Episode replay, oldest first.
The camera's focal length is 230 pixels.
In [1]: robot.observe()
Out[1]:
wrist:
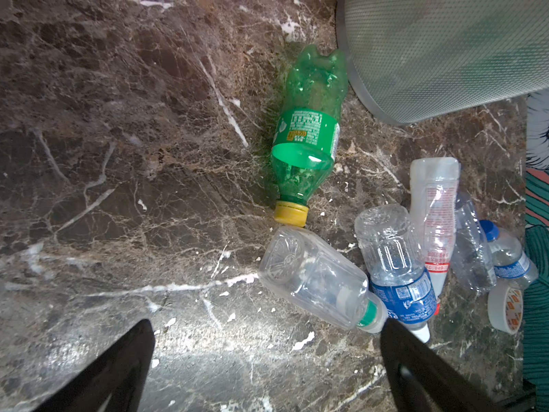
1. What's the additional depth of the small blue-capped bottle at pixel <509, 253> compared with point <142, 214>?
approx. 224 millimeters
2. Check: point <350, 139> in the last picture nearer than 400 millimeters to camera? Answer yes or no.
yes
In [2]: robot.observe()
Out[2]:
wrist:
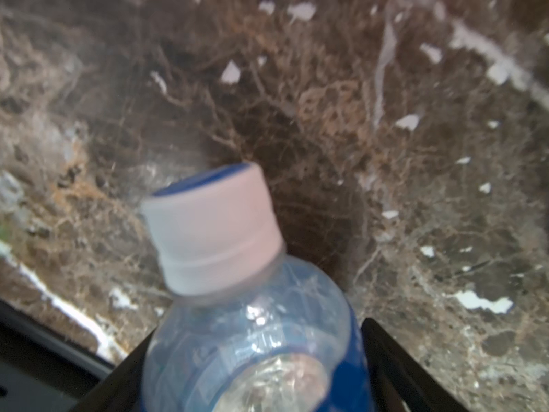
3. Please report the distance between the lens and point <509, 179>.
approx. 102 millimeters
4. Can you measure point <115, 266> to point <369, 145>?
approx. 116 millimeters
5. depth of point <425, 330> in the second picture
approx. 121 millimeters
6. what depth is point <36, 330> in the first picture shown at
approx. 154 millimeters
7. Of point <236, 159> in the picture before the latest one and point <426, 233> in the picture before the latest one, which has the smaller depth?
point <236, 159> in the picture before the latest one
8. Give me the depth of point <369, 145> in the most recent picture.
approx. 92 millimeters
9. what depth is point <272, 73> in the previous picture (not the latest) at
approx. 248 millimeters
